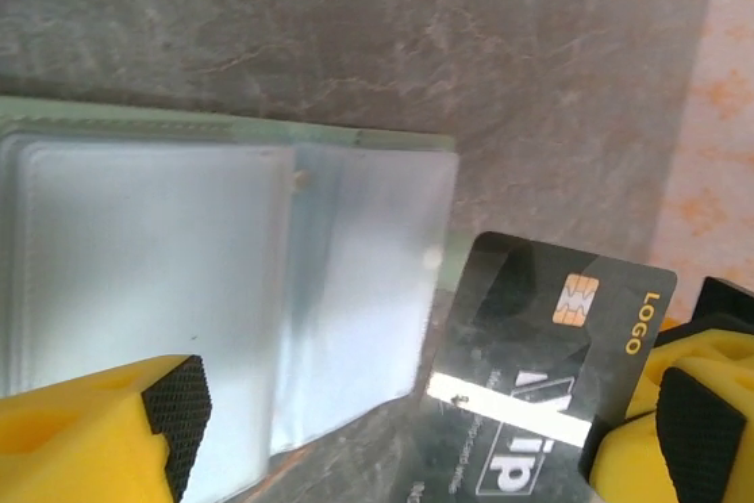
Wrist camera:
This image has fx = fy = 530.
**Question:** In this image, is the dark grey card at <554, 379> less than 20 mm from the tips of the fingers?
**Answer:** no

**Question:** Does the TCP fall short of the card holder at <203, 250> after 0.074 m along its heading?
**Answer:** no

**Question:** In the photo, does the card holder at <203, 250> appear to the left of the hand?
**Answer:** yes

